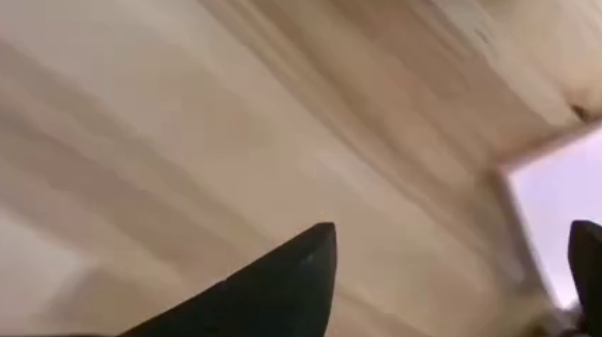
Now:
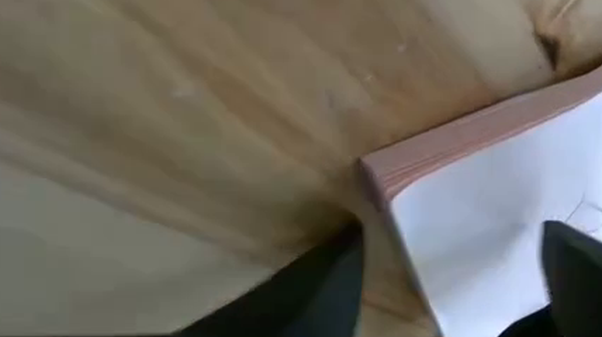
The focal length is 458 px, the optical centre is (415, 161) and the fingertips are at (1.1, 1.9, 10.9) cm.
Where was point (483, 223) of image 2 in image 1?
[562, 205]
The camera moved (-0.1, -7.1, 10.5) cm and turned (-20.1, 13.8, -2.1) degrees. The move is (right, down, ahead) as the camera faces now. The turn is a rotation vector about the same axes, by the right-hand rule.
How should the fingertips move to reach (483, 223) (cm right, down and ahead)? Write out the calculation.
In image 1: (562, 205)
Lens distortion: small
With the camera's turn undone = (562, 205) rotated by (20.1, -13.8, 2.1) degrees = (450, 46)
Disparity in y = 46 - 223 = -177 px
Pixels from centre = 46 - 161 = -115 px
Depth = (focal length * move down - pixels from centre * move ahead) / disparity = (458 * (-7.1) - (-115) * 10.5) / (-177) = (-3251.8 - (-1207.5)) / (-177) = -2044.3 / (-177) = 11.5 cm
Right of the camera = (x - centre x) * depth / focal length = (483 - 415) * 11.5 / 458 = 1.7 cm
Down from the camera = (y - centre y) * depth / focal length = (223 - 161) * 11.5 / 458 = 1.6 cm
Offset = (right, down, depth) - fingertips = (1.7, 1.6, 11.5) - (1.1, 1.9, 10.9) = (0.6, -0.3, 0.6) cm
Between the fingers? maybe
